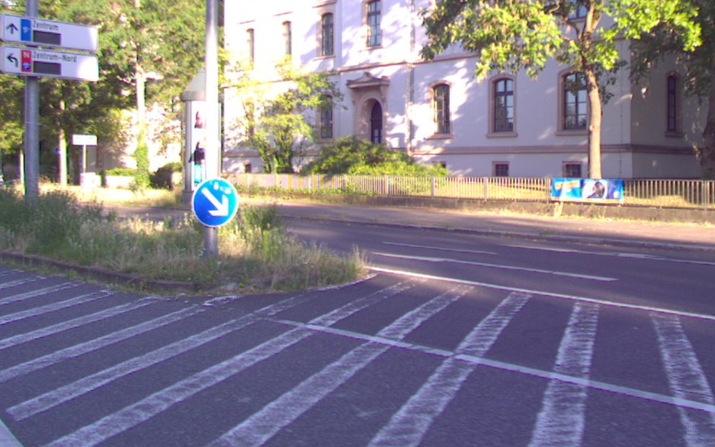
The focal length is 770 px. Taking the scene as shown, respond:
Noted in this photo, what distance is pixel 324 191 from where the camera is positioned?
31727mm

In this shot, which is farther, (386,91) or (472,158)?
(386,91)

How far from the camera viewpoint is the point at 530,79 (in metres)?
26.0

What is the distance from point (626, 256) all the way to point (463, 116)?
19180mm

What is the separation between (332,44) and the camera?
127 feet

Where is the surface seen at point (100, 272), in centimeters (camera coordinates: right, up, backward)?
(-318, -58, -1012)

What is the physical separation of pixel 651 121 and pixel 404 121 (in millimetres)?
11267

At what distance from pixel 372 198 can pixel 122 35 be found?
12.5 m

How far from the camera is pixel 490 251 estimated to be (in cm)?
1474

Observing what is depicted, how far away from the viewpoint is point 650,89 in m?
27.6

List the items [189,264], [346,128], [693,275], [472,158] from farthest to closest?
[346,128] > [472,158] > [693,275] > [189,264]

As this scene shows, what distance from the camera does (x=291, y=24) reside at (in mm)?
41151

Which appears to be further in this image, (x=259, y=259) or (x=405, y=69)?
(x=405, y=69)

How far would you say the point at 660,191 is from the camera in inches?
936

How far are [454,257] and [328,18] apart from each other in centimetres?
2839

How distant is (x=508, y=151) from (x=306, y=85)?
928 cm

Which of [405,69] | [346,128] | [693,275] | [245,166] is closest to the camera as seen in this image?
[693,275]

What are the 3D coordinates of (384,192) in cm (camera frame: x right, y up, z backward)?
(108, 112, -2876)

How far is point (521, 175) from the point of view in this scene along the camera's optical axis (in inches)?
1193

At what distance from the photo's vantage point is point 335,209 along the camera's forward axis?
28848mm

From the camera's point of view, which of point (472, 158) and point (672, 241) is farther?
point (472, 158)

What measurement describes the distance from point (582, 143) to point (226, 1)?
25.9 metres

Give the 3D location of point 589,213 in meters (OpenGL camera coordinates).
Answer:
(6.60, 0.27, -21.31)
